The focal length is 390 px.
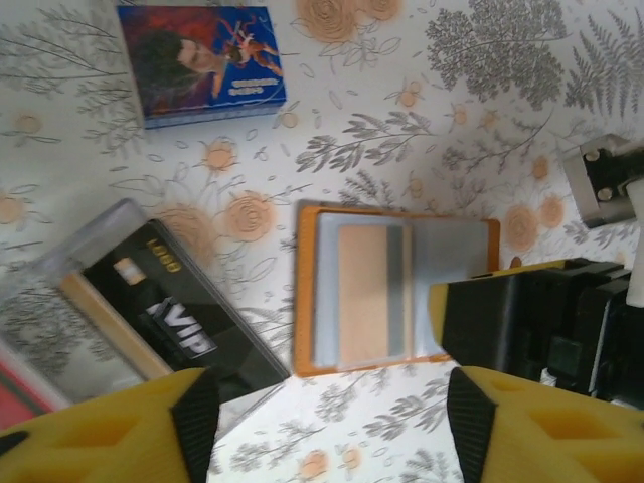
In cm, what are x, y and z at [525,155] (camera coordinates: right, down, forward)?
(16.4, -7.1, 31.9)

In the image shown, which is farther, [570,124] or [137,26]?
[570,124]

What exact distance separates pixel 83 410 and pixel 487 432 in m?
0.074

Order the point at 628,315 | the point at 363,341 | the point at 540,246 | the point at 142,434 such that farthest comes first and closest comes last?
the point at 540,246 > the point at 363,341 > the point at 628,315 > the point at 142,434

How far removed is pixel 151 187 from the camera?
20.8 cm

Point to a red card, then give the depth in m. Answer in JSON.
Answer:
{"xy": [20, 397], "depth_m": 0.152}

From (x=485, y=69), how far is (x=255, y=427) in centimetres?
30.2

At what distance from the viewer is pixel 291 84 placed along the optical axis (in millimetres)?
238

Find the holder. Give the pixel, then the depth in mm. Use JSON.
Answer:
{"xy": [304, 302], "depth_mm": 236}

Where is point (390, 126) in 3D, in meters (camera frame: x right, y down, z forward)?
(0.045, -0.079, 0.267)

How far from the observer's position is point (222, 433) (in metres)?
0.224

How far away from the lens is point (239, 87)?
7.77 inches

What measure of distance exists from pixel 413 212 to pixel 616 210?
4.85 inches

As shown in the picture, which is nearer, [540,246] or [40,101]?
[40,101]

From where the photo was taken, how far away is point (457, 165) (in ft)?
0.953

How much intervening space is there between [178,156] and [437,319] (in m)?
0.168

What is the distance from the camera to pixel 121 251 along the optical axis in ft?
0.499

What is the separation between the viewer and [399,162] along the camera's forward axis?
270mm

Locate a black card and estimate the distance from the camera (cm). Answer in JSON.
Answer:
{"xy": [166, 322], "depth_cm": 16.2}

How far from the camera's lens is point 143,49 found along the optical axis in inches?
7.09
